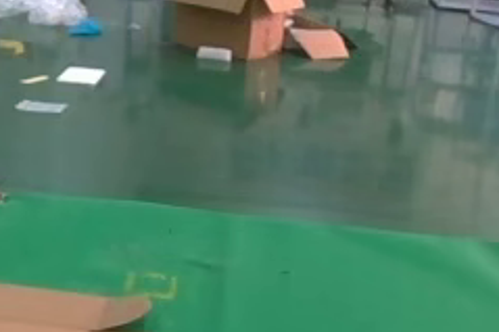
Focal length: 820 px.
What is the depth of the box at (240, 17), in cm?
416.6
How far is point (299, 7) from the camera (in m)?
4.249
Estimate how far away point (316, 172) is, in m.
2.917
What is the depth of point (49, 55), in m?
3.888
